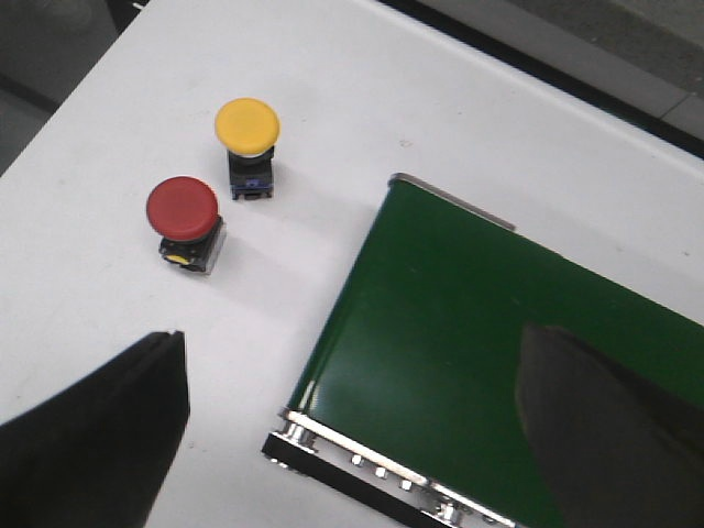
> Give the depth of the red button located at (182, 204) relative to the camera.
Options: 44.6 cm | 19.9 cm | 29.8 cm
29.8 cm
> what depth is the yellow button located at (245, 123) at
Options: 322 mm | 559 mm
322 mm
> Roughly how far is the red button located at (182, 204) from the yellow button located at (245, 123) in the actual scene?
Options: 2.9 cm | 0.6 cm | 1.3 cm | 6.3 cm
6.3 cm
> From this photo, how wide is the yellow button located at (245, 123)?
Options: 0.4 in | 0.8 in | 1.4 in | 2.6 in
1.4 in
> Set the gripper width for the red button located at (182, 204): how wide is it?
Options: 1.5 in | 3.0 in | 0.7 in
1.5 in
